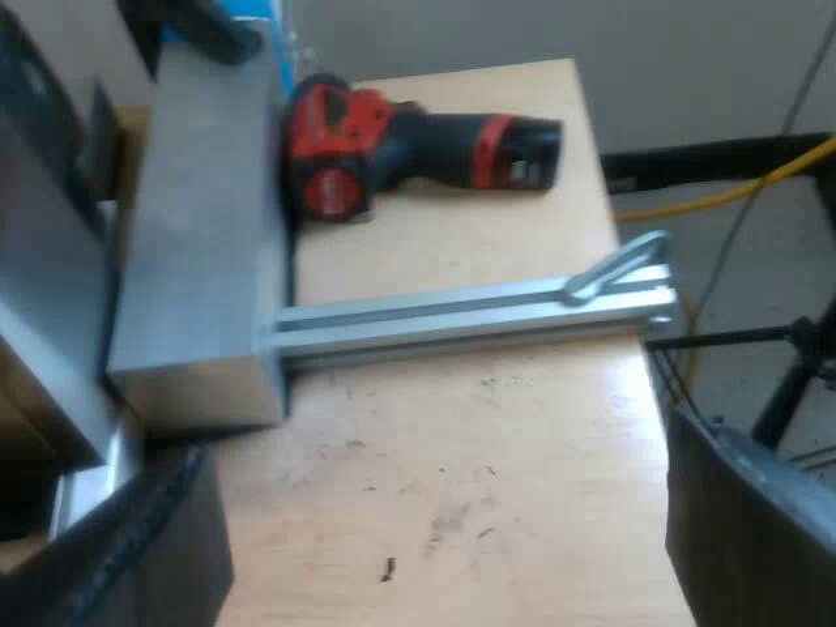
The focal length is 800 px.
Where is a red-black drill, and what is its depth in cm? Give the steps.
Pixel: (353, 143)
Endpoints: (284, 138), (534, 189)
Apparent size = √((534 - 284)² + (189 - 138)²) = 255 px
Real size ≈ 18.0 cm
Distance = focal length × real size / apparent size = 800 × 18.0 / 255 = 56.5 cm
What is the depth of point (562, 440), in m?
0.470
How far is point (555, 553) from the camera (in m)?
0.433
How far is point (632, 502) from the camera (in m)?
0.446
